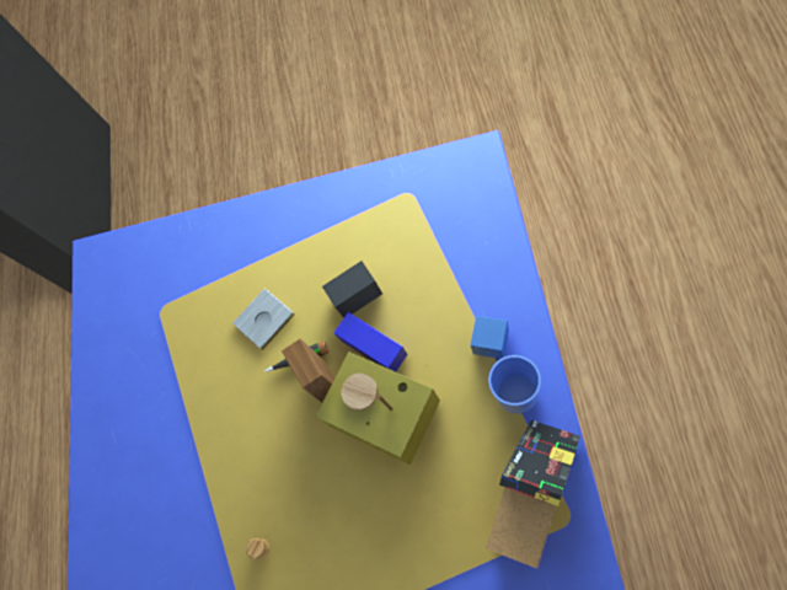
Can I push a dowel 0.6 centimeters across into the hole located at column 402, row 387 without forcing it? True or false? true
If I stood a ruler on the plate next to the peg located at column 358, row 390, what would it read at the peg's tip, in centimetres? 0.8
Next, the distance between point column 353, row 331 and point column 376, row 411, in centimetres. 11.9
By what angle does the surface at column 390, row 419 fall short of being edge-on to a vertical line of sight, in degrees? 90
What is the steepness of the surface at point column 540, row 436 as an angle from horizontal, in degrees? 59
